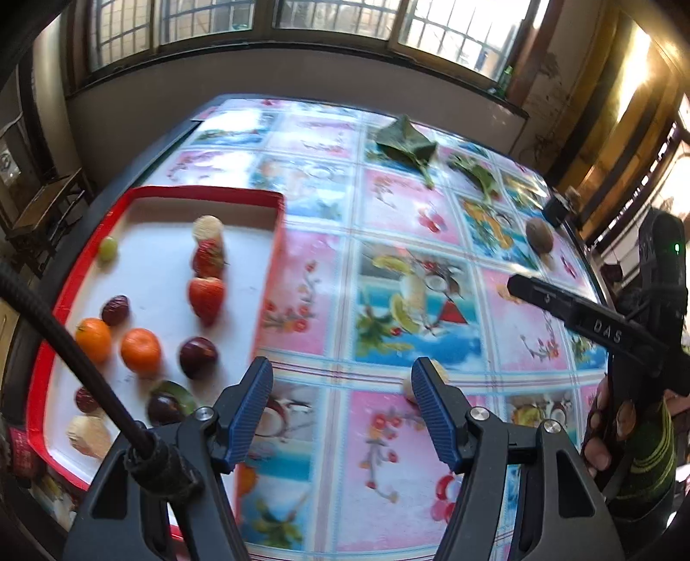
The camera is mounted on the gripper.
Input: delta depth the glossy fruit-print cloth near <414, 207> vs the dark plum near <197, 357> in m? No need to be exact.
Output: 0.16 m.
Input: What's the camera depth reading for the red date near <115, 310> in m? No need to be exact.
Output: 0.16 m.
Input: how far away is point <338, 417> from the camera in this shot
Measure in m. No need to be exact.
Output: 0.17 m.
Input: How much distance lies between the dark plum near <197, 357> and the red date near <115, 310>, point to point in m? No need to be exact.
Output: 0.09 m.
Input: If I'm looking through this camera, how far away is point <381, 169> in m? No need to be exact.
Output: 0.35 m.
